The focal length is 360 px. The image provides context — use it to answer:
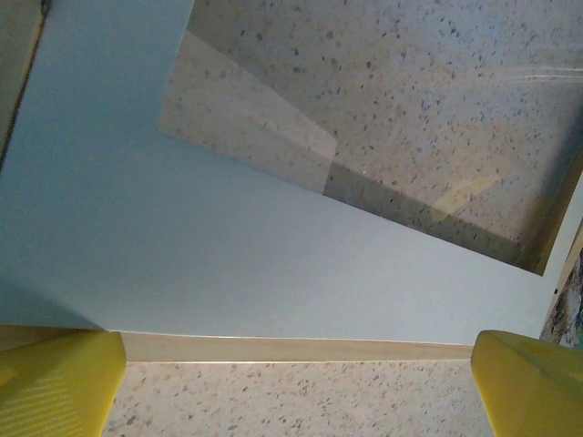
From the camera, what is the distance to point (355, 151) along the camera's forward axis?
0.492 ft

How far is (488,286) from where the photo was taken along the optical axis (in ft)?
0.661

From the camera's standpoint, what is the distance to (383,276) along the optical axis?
153mm

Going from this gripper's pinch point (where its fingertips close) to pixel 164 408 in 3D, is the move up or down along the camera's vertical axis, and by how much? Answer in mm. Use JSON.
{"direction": "down", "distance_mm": 40}

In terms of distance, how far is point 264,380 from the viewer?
6.33 inches

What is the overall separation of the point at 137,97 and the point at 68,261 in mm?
44

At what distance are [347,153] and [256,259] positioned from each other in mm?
61

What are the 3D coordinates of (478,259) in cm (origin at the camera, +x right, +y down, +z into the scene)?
(10.1, 2.3, 19.0)

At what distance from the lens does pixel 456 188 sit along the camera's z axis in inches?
7.67

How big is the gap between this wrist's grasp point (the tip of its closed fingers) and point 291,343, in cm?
5.2

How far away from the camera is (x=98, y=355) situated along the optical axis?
0.084 meters

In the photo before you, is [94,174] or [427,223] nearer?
[94,174]

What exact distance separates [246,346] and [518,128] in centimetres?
20.0

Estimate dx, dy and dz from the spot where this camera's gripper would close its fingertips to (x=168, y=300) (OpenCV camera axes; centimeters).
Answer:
(-3.8, -1.0, 1.2)

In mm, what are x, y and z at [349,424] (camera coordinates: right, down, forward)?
(34, 122, 208)

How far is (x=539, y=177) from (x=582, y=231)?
5.4 cm

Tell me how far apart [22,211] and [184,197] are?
0.037 m

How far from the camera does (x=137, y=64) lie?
8.7 centimetres

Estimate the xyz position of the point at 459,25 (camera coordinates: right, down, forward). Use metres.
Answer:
(0.077, -0.088, 0.160)

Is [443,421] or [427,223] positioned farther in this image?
[443,421]

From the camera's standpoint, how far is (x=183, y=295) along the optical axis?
0.107 metres

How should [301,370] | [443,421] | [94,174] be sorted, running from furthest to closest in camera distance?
[443,421], [301,370], [94,174]

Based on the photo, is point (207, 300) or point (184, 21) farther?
point (207, 300)

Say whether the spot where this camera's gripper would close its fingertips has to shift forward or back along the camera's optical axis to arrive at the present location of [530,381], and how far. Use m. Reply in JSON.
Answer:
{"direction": "back", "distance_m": 0.021}

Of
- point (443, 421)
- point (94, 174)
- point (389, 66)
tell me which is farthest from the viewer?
point (443, 421)

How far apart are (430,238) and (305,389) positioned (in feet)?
0.318

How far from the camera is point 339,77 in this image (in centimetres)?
13.5
